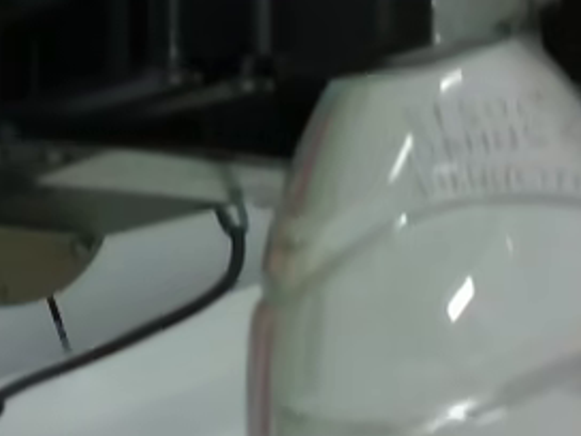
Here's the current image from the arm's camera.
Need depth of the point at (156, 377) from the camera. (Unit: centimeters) 68.4 centimeters
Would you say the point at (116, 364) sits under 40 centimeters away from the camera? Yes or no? no
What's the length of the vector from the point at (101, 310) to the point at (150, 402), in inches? 6.7 inches
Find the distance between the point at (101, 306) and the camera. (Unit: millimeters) 812 millimeters
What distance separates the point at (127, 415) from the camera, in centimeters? 64.6 centimeters
